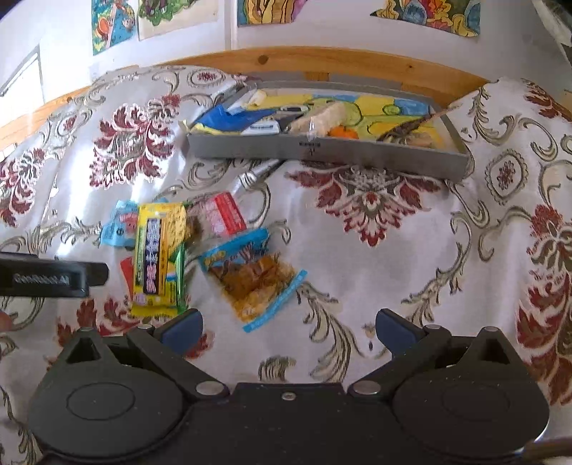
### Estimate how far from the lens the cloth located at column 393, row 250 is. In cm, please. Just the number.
22.3

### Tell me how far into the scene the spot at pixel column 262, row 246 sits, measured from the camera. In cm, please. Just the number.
25.3

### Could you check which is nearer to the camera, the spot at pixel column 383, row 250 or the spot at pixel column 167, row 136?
spot at pixel column 383, row 250

